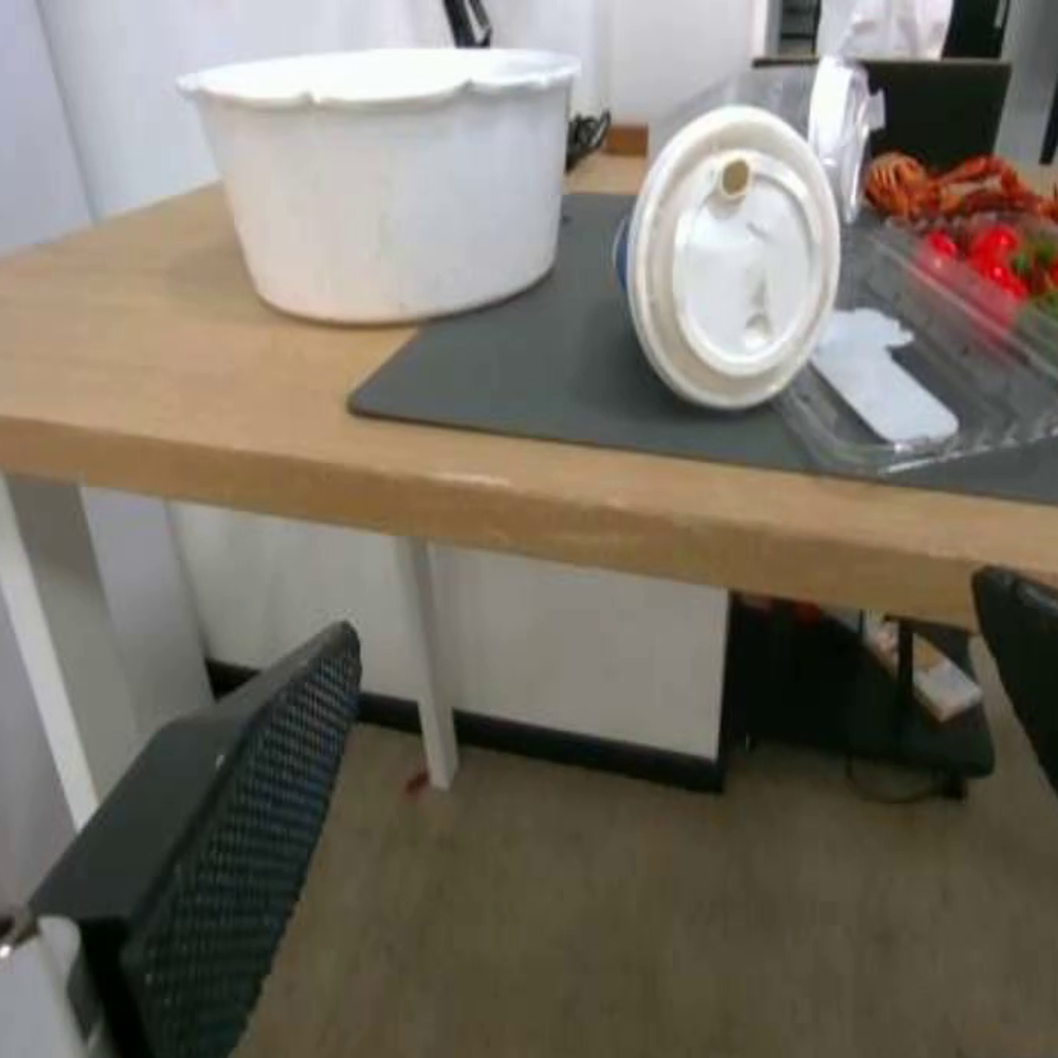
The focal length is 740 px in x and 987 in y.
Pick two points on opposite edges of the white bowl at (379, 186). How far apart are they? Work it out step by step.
True span: about 18.3 cm
Edge pixels: (226, 186), (562, 186)
Span in the image = 562 - 226 = 336 px
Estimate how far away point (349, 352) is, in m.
0.383
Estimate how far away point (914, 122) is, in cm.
68.2
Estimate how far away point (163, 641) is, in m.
1.170
